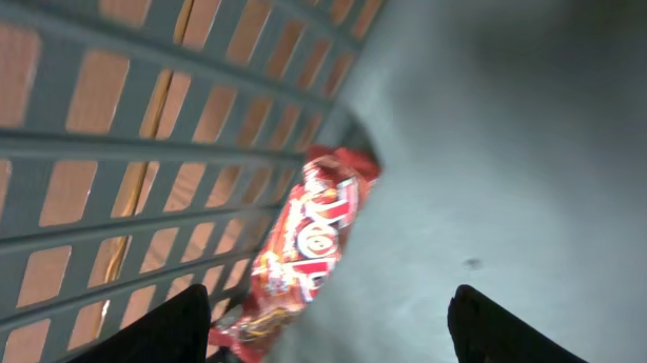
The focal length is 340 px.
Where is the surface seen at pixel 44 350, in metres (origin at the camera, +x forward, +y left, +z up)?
(0.137, 0.112, -0.068)

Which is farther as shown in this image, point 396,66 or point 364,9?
point 396,66

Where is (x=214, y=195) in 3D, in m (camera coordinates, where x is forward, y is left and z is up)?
(0.166, 0.053, -0.007)

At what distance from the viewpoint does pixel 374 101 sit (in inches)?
8.13

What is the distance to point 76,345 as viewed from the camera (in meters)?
0.150

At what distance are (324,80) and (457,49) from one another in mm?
75

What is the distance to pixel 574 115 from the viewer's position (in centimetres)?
16.4

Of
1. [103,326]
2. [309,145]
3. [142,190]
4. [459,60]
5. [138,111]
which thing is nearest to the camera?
[138,111]

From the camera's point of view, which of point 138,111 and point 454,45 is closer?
point 138,111

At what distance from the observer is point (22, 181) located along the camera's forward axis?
0.095 m

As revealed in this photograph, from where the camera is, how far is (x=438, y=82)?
0.623ft

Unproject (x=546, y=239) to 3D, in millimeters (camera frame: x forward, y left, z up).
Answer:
(173, -115, -30)

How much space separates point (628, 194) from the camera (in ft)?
0.513

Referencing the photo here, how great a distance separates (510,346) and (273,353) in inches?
8.82

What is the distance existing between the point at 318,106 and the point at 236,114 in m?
0.061

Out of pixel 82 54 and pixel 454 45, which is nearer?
pixel 82 54

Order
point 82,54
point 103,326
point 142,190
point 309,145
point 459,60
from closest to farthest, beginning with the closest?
point 82,54, point 142,190, point 103,326, point 459,60, point 309,145

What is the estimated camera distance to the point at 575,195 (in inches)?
6.53

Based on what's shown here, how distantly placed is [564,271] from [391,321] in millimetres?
100

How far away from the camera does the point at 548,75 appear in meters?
0.167

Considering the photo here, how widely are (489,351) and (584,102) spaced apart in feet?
0.485

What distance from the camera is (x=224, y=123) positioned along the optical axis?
143 millimetres

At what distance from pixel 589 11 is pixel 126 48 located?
0.643 feet
